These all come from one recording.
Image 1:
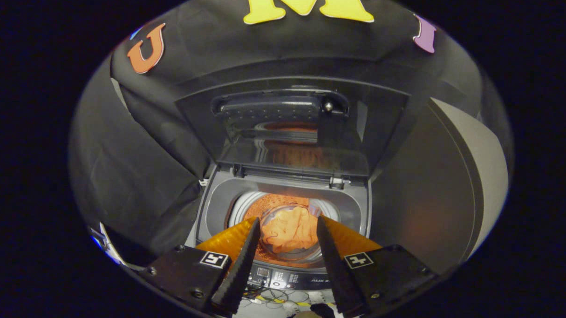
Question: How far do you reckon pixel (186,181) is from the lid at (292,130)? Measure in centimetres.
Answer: around 108.7 centimetres

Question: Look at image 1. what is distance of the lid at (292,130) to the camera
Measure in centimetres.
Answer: around 20.8 centimetres

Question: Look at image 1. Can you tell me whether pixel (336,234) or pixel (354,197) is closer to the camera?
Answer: pixel (336,234)

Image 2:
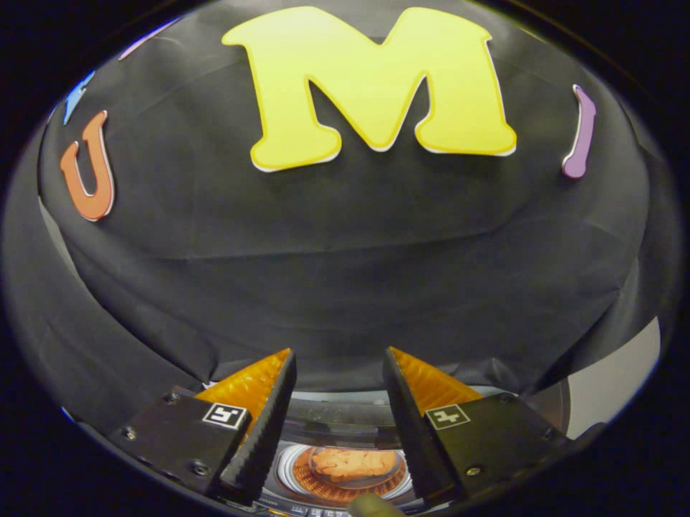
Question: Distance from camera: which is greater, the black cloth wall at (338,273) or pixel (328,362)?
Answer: pixel (328,362)

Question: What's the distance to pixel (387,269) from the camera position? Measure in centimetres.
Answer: around 42.8 centimetres

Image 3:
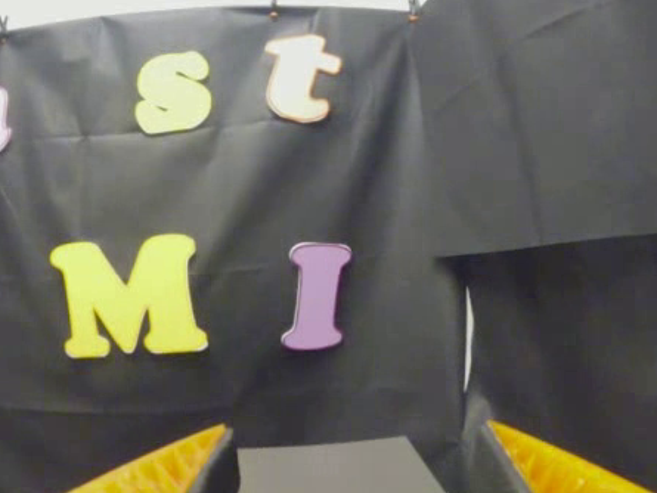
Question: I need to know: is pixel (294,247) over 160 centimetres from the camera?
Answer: nope

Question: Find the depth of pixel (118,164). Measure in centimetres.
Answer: around 105.6 centimetres

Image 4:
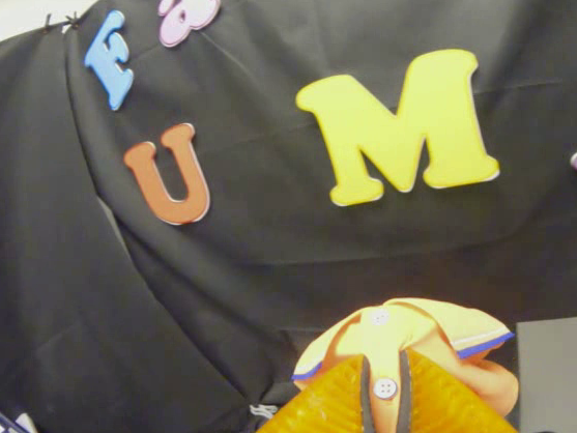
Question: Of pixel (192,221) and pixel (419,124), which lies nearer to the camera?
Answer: pixel (419,124)

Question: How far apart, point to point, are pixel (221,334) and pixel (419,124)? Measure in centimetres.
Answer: around 104.3 centimetres

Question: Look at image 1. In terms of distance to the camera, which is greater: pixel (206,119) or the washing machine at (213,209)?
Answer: the washing machine at (213,209)

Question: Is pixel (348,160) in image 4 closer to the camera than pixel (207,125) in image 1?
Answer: nope

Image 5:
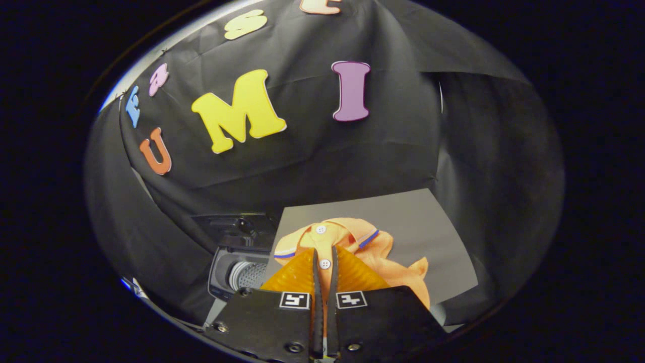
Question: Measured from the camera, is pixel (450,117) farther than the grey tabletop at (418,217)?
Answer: yep

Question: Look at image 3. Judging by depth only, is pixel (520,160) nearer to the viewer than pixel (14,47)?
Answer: yep

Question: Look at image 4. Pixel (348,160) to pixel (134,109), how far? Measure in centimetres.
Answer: around 65.7 centimetres

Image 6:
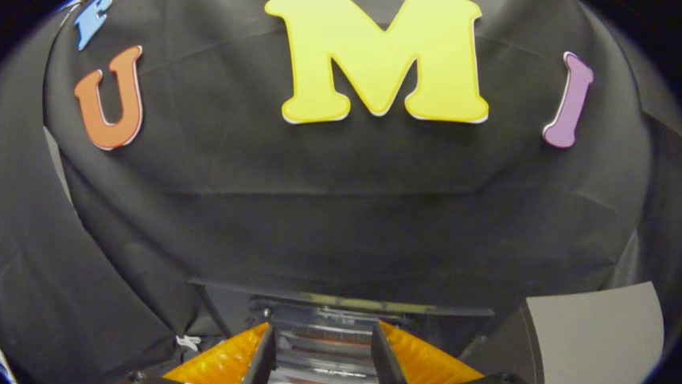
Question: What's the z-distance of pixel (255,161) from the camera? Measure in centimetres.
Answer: around 49.3 centimetres

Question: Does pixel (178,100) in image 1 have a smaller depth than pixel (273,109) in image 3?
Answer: yep

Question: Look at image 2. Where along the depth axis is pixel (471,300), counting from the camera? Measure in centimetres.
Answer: around 52.4 centimetres

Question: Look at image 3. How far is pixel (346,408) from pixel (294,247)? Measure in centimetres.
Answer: around 47.9 centimetres

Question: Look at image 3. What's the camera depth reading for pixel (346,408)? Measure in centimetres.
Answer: around 113.3 centimetres

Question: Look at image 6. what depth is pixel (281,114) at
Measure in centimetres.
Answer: around 43.9 centimetres

